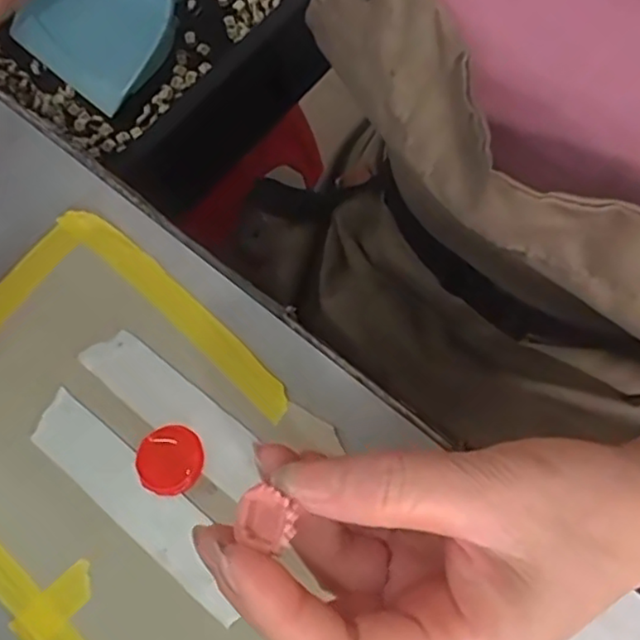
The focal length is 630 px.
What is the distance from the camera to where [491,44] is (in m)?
0.23

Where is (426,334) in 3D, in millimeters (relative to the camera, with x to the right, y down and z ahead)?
(61, 8, 363)

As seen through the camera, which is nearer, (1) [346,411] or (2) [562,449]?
(2) [562,449]

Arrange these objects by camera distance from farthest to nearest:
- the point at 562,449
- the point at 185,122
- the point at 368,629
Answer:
1. the point at 185,122
2. the point at 562,449
3. the point at 368,629

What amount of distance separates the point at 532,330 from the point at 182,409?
0.652 ft

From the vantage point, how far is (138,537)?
0.25m

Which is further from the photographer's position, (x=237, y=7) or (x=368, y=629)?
(x=237, y=7)

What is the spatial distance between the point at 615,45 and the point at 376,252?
0.21 metres

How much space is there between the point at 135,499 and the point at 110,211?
141 mm

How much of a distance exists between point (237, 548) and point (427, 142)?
0.17m

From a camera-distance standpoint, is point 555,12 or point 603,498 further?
point 555,12

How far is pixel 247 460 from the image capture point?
0.26 m

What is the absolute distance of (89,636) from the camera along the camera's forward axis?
23.7 centimetres

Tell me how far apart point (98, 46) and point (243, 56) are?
0.589 feet

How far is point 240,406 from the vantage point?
266 millimetres

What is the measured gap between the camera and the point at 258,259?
0.89 meters

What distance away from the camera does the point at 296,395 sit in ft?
0.87

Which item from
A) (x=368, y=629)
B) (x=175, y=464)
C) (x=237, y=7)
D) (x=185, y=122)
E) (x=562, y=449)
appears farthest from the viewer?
(x=237, y=7)

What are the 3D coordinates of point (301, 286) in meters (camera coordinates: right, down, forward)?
(-0.013, -0.024, 0.454)

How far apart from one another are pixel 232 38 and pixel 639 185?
2.109 feet

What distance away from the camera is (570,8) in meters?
0.21

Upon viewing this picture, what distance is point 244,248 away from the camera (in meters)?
0.89

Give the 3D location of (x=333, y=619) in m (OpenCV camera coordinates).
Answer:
(0.004, 0.080, 0.169)
